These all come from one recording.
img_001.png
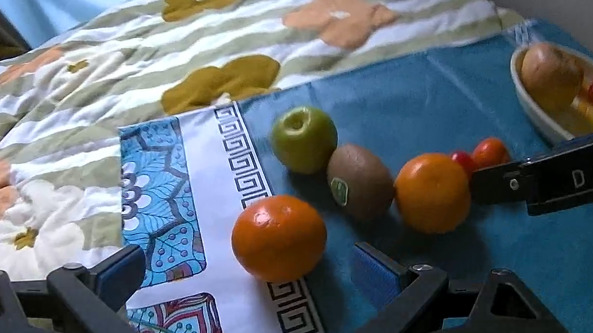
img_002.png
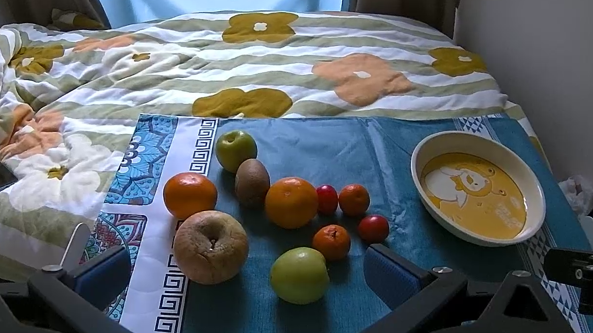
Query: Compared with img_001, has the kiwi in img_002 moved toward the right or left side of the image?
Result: left
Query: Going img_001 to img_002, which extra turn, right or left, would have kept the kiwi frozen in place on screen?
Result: left
